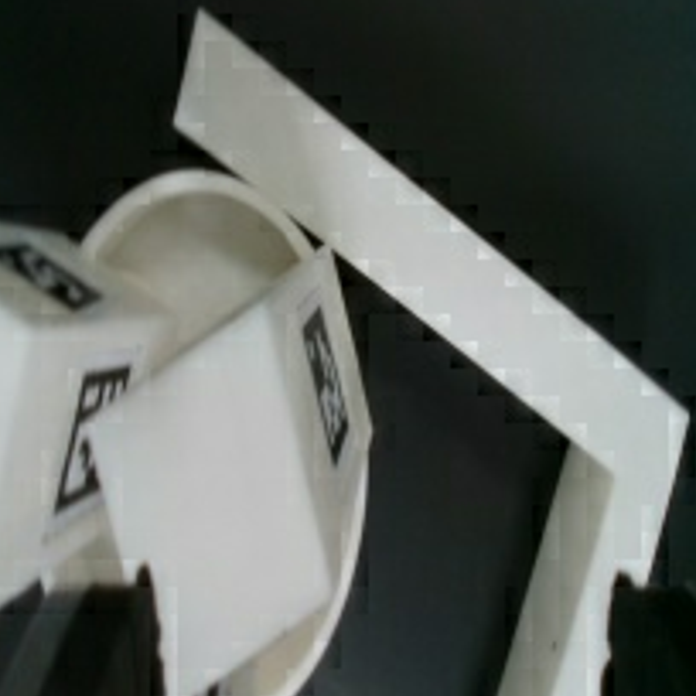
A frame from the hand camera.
* **estimated depth of pixel (329, 612):** 0.17 metres
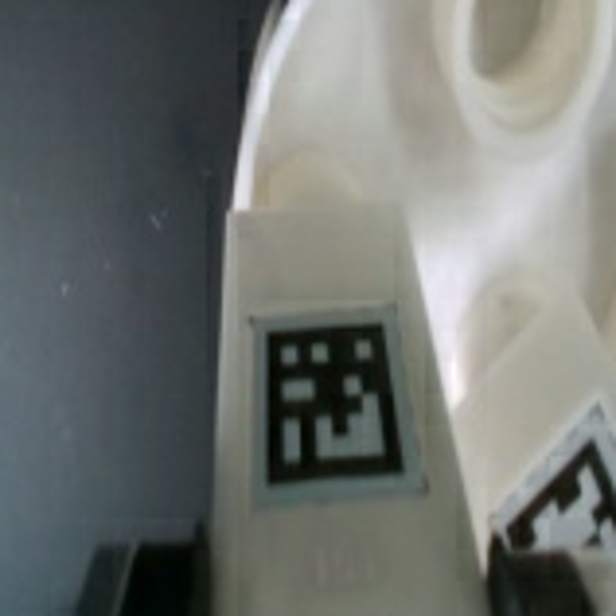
* **estimated depth of pixel (9, 477):** 0.18 metres
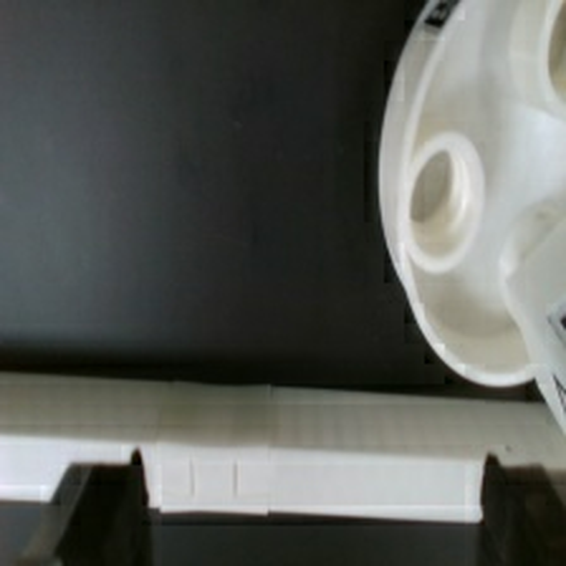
* **estimated depth of the seat @ (468, 203):** 0.16 metres
